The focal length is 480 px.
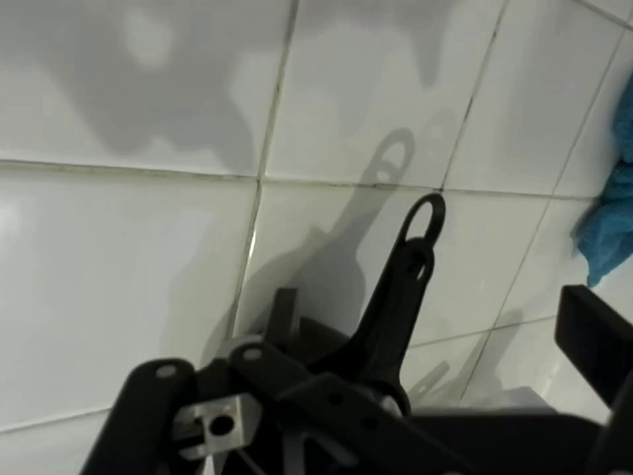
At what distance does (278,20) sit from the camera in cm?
17.9

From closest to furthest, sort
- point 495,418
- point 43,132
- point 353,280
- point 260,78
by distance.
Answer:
point 495,418 → point 43,132 → point 260,78 → point 353,280

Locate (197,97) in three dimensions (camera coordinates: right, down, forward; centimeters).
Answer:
(-4.3, -5.0, 17.7)

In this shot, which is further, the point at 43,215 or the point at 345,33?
the point at 345,33

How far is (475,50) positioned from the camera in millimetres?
233

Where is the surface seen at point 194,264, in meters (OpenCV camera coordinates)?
(-0.051, 0.012, 0.208)

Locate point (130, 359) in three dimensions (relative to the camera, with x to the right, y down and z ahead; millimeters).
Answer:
(-80, 53, 214)

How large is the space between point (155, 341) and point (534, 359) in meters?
0.357

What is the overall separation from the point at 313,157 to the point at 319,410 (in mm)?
144

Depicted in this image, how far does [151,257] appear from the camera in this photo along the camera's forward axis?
0.197 metres

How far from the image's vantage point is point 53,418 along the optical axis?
0.208 metres

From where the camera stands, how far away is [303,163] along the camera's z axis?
0.697ft

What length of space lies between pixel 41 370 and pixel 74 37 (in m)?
0.126

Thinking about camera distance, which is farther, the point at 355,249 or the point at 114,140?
the point at 355,249

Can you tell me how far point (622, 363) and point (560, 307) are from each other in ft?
0.118

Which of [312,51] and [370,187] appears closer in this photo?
[312,51]

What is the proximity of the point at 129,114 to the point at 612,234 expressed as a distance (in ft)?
1.140

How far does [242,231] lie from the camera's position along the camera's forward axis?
21.3 cm

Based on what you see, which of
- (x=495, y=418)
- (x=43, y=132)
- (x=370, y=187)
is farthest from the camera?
(x=370, y=187)

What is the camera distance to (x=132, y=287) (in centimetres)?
19.8

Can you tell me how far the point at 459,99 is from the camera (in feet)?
0.793

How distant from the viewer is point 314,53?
19.2 centimetres

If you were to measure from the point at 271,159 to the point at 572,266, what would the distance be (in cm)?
30.2
